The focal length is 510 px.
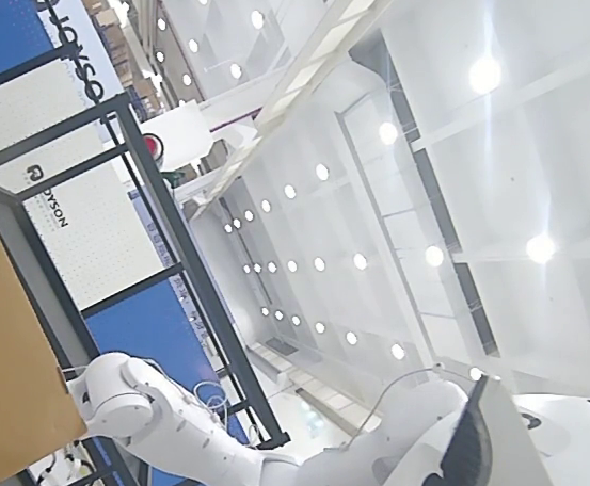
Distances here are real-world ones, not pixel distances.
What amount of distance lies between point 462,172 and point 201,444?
5.628 m

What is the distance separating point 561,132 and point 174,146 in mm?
4241

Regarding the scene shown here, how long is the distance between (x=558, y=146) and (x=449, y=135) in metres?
1.091

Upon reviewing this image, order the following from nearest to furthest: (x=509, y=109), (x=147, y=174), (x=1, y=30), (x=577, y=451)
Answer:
(x=577, y=451)
(x=147, y=174)
(x=1, y=30)
(x=509, y=109)

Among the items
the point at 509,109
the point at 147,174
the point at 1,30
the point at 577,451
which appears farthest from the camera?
the point at 509,109

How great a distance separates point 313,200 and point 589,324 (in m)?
3.703

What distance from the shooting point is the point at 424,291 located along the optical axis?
6550mm

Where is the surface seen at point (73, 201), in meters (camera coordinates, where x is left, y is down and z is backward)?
(1.349, -0.267, -3.084)

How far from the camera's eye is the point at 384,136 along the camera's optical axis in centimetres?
650.5

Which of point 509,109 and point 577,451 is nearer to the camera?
point 577,451

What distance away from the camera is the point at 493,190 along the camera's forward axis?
5665mm

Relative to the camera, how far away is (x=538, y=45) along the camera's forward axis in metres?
5.041

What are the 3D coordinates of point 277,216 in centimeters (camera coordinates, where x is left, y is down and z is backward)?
(25.1, -36.4, -760.0)

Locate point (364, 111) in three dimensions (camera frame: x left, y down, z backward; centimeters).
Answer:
(-79.4, -151.6, -660.7)

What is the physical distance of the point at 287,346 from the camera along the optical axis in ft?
24.297

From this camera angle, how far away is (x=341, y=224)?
7.200m

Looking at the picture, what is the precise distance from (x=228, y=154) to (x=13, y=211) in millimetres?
6357

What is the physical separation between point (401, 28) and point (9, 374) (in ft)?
20.377

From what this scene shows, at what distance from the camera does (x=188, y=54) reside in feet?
24.875

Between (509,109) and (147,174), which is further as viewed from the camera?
(509,109)

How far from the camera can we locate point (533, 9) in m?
4.998

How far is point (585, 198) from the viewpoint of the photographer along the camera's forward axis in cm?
503.3

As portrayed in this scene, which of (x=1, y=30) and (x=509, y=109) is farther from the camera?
(x=509, y=109)
